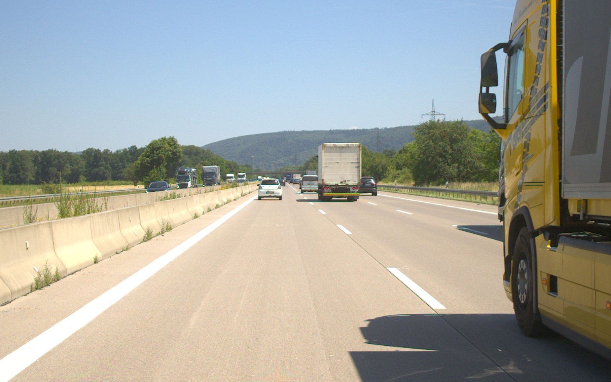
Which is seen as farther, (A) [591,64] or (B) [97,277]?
(B) [97,277]

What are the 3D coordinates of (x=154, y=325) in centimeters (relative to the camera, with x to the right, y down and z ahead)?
(-156, 137, 1163)

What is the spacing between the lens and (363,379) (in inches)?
336

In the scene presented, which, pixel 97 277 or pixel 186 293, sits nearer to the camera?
pixel 186 293

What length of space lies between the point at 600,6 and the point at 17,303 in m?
7.88

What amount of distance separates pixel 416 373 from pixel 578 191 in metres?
1.95

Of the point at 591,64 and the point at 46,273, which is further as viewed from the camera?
the point at 46,273

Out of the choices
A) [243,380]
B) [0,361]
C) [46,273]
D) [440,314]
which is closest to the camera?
[243,380]

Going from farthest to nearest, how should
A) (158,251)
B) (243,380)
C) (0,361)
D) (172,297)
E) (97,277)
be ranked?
1. (158,251)
2. (97,277)
3. (172,297)
4. (0,361)
5. (243,380)

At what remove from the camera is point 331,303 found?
44.9 feet

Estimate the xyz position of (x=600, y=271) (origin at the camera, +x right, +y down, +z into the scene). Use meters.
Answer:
(2.17, 0.59, 8.35)

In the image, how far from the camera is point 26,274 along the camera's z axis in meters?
14.6

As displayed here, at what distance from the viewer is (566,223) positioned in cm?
931

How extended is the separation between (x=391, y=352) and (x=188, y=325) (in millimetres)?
2549

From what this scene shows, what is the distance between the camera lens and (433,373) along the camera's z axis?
883cm

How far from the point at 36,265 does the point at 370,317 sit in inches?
208

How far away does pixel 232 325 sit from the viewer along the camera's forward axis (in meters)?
11.6

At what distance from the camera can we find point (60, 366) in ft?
29.8

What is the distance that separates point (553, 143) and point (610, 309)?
2.09 meters

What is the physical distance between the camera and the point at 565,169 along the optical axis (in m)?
9.47

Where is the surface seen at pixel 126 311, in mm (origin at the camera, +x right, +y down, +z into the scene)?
(-2013, 1352, 12744)

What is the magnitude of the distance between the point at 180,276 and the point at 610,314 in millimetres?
10020

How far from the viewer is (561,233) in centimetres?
1014
